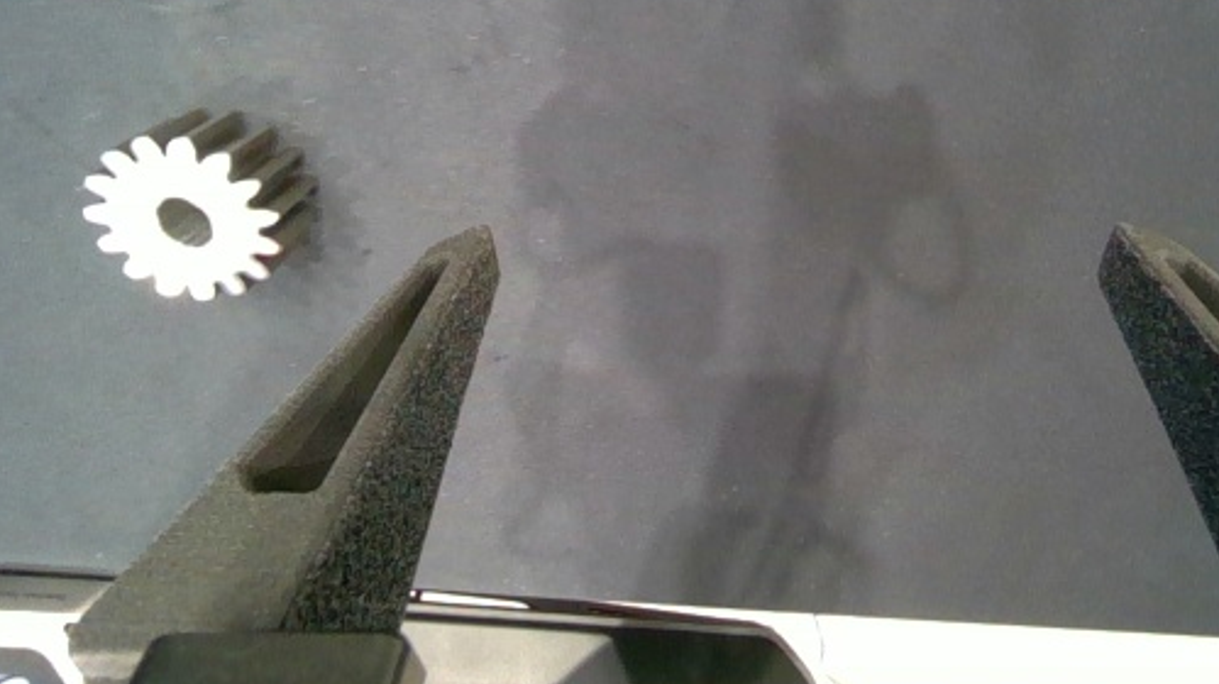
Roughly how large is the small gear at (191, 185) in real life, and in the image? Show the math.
Physical span ≈ 5.0 cm
Opposite edges: (160, 126), (246, 288)
Apparent span = √((246 − 160)² + (288 − 126)²) = 183 px
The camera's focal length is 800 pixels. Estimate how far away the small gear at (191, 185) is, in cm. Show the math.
Depth = focal length × physical span / apparent span = 800 × 5.0 / 183 = 21.9 cm
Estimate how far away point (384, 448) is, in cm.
8.3
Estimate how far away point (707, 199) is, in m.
0.264
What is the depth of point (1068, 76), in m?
0.253
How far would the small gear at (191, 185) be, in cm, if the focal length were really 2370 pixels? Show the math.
Depth = focal length × physical span / apparent span = 2370 × 5.0 / 183 = 64.8 cm
